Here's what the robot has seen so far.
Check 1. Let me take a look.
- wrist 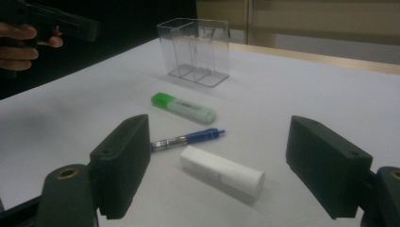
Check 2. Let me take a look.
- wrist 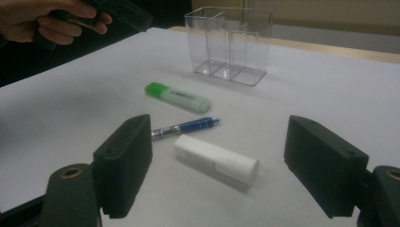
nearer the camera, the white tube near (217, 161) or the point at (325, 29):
The white tube near (217, 161)
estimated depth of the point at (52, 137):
28.4cm
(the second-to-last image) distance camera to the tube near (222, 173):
20.0cm
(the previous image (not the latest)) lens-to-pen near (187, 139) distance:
26.5cm
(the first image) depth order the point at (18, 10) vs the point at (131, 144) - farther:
The point at (18, 10)
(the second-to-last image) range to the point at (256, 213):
18.5cm
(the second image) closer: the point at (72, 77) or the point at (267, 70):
The point at (267, 70)
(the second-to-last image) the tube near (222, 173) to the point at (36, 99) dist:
42.4cm
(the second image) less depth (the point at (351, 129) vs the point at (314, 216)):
The point at (314, 216)
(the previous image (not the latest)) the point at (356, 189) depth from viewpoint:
6.7cm
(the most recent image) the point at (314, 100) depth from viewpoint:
28.8cm
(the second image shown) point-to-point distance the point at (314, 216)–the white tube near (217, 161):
9.2cm
